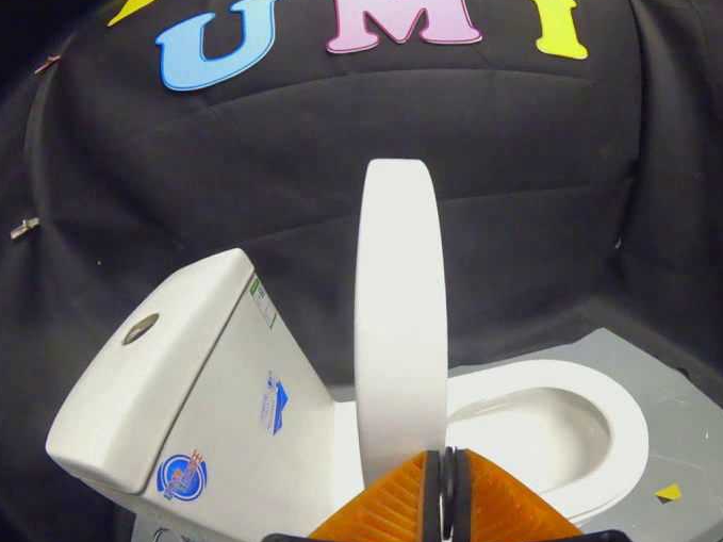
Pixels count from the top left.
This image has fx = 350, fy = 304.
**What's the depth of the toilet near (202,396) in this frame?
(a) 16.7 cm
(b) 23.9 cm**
(b)

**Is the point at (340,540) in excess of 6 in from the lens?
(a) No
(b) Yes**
(a)

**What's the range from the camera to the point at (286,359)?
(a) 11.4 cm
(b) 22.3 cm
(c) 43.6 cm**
(c)

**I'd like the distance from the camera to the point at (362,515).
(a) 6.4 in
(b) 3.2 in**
(b)

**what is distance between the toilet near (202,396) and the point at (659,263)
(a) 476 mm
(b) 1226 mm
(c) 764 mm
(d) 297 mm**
(b)

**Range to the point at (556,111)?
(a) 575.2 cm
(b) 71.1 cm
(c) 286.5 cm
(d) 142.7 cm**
(b)

